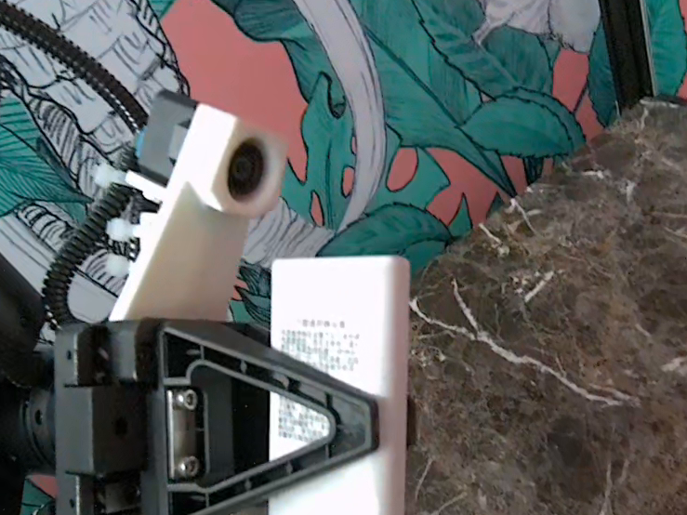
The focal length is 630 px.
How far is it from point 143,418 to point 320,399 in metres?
0.06

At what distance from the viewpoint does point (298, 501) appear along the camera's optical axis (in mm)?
200

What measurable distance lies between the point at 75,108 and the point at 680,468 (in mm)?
539

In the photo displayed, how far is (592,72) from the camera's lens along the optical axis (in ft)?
2.47

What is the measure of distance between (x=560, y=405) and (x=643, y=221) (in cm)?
20.3

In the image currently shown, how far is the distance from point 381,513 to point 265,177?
0.413 ft

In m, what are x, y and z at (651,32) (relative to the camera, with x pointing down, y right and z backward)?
(-0.225, 0.339, -0.713)

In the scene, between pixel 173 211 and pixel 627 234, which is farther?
pixel 627 234

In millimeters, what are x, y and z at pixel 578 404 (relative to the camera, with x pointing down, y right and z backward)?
(106, 179, -457)

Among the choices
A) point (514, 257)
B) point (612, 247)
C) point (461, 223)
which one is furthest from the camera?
point (461, 223)

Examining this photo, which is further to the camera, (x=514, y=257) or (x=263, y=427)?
(x=514, y=257)

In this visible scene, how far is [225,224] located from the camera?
0.818ft

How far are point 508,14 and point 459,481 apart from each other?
1.529ft

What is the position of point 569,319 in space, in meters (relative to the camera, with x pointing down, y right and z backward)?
(0.052, 0.194, -0.525)

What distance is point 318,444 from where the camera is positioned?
7.40 inches

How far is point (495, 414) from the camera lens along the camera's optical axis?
0.48 metres

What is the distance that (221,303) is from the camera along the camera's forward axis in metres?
0.26

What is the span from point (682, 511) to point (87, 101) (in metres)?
0.54

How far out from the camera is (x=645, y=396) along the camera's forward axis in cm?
43.6

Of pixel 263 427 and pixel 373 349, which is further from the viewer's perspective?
pixel 263 427

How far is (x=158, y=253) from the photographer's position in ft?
0.77

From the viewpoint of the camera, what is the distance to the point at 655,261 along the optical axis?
1.726ft

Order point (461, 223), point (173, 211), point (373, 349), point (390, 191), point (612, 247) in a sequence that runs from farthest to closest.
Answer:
point (461, 223) > point (390, 191) > point (612, 247) > point (173, 211) > point (373, 349)
